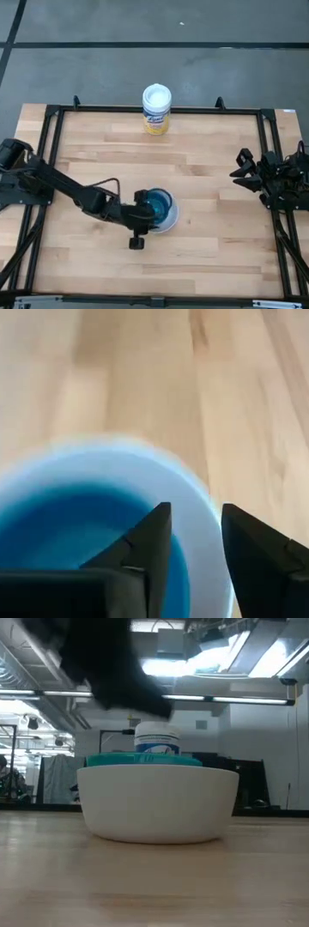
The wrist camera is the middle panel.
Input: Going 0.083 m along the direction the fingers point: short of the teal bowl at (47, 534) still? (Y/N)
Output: N
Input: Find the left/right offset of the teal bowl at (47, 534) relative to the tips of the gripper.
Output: left 0.079 m
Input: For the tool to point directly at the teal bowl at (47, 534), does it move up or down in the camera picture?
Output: down
